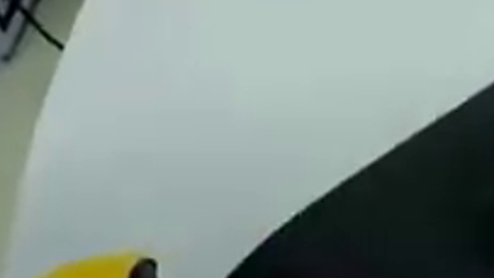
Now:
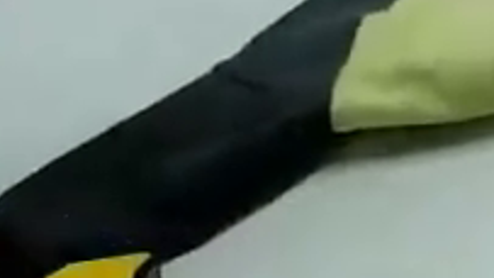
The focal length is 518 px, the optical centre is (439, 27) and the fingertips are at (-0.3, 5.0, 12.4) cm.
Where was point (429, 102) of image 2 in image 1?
out of view
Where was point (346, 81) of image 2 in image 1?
out of view
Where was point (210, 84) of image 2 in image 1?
out of view
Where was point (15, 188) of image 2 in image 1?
[298, 224]
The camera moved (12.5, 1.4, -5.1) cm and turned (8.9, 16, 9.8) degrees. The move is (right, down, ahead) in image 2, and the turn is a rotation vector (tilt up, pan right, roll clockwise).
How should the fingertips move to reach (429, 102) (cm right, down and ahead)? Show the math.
Match in image 1: out of view, so can't triangulate
Estimated depth ≈ 22.6 cm
Right of the camera = (x − centre x) × depth / focal length = (429 − 439) × 22.6 / 518 = -0.4 cm
Down from the camera = (y − centre y) × depth / focal length = (102 − 27) × 22.6 / 518 = 3.3 cm
Offset = (right, down, depth) − fingertips = (-0.4, 3.3, 22.6) − (-0.3, 5.0, 12.4) = (-0.1, -1.7, 10.2) cm
Between the fingers? no
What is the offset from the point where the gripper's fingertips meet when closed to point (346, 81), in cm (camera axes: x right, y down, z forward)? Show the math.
Match in image 1: out of view, so can't triangulate
Estimated depth ≈ 23.2 cm
Right of the camera = (x − centre x) × depth / focal length = (346 − 439) × 23.2 / 518 = -4.2 cm
Down from the camera = (y − centre y) × depth / focal length = (81 − 27) × 23.2 / 518 = 2.4 cm
Offset = (right, down, depth) − fingertips = (-4.2, 2.4, 23.2) − (-0.3, 5.0, 12.4) = (-3.9, -2.6, 10.8) cm
Between the fingers? no
